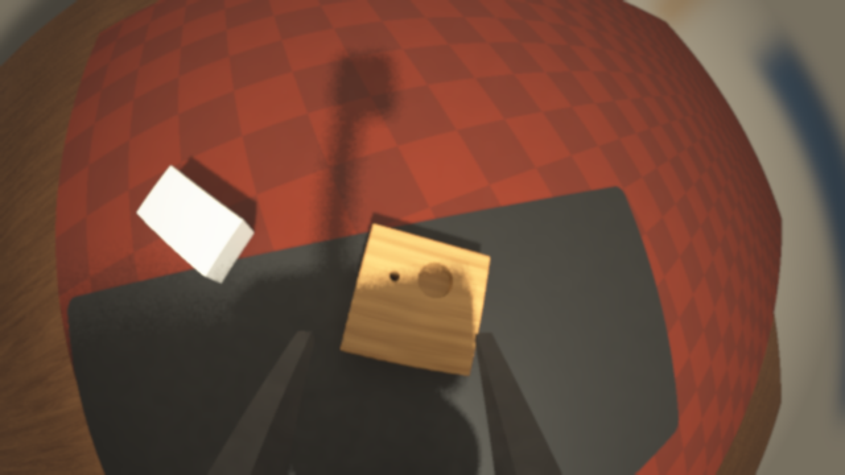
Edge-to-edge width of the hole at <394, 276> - 0.2 inches
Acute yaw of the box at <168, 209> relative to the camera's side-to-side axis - 28°
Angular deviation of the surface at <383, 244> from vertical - 90°
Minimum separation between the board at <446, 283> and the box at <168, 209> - 2.5 inches
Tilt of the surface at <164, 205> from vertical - 90°
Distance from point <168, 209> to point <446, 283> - 6.2 inches
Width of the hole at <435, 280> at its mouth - 0.7 inches
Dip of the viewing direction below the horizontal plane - 68°
